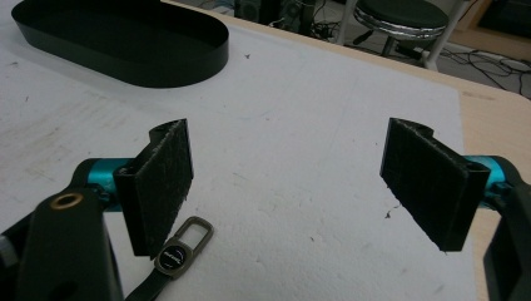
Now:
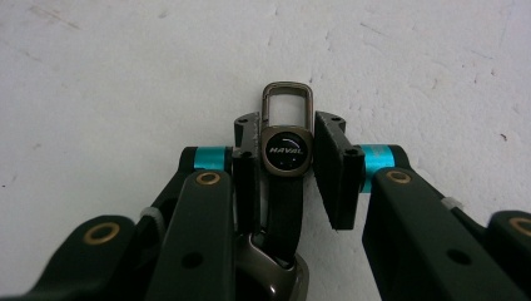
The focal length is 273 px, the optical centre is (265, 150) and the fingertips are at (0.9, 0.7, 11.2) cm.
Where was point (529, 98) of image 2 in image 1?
[330, 214]
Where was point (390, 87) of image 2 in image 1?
[245, 211]
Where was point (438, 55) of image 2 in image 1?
[279, 190]
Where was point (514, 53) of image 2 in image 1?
[323, 187]
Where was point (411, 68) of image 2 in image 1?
[261, 198]
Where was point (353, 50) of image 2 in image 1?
[226, 189]
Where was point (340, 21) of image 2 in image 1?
[220, 172]
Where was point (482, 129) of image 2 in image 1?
[300, 235]
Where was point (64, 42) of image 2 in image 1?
[42, 190]
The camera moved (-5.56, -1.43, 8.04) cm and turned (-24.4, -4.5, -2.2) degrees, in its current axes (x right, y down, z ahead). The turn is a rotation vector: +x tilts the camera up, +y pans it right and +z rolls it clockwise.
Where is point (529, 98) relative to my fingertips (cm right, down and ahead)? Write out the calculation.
In image 1: (330, 214)
Lens distortion: small
Without the rotation = (330, 214) rotated by (24.4, 4.5, 2.2) degrees = (352, 99)
Shift in x = 352 - 529 = -177 px
Pixels from centre = 352 - 265 = 87 px
Depth = (focal length * move right - pixels from centre * move ahead) / shift = (273 * (-5.56) - 87 * 8.04) / (-177) = (-1517.88 - 699.48) / (-177) = -2217.36 / (-177) = 12.5 cm
Right of the camera = (x - centre x) * depth / focal length = (529 - 265) * 12.5 / 273 = 12.1 cm
Down from the camera = (y - centre y) * depth / focal length = (98 - 150) * 12.5 / 273 = -2.4 cm
From the fingertips = (right, down, depth) - fingertips = (12.1, -2.4, 12.5) - (0.9, 0.7, 11.2) = (11.2, -3.1, 1.3) cm
Would the fingertips close on that exact spot? no
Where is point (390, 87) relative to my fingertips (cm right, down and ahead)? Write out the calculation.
In image 1: (245, 211)
Lens distortion: small
Without the rotation = (245, 211) rotated by (24.4, 4.5, 2.2) degrees = (267, 93)
Shift in x = 267 - 390 = -123 px
Pixels from centre = 267 - 265 = 2 px
Depth = (focal length * move right - pixels from centre * move ahead) / shift = (273 * (-5.56) - 2 * 8.04) / (-123) = (-1517.88 - 16.08) / (-123) = -1533.96 / (-123) = 12.5 cm
Right of the camera = (x - centre x) * depth / focal length = (390 - 265) * 12.5 / 273 = 5.7 cm
Down from the camera = (y - centre y) * depth / focal length = (87 - 150) * 12.5 / 273 = -2.9 cm
From the fingertips = (right, down, depth) - fingertips = (5.7, -2.9, 12.5) - (0.9, 0.7, 11.2) = (4.8, -3.6, 1.3) cm
Would the fingertips close on that exact spot? no
